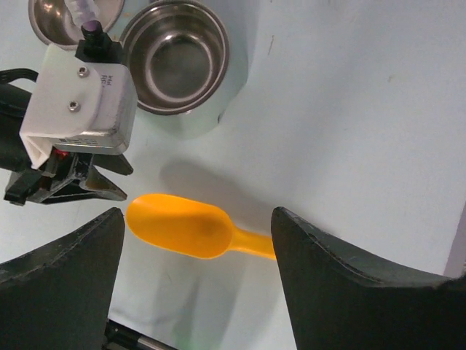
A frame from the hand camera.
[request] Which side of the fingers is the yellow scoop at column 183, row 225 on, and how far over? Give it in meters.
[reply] Left by 0.017 m.
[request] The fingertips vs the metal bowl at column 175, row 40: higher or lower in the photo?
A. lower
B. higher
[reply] A. lower
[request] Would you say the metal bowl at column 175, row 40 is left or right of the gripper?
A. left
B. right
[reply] A. left
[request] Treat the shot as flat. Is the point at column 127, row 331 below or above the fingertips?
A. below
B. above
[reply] A. below
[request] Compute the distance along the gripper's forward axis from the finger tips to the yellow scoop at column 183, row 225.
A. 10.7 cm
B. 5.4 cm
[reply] A. 10.7 cm
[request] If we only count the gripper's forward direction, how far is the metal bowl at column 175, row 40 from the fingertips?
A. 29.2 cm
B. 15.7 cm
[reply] A. 29.2 cm
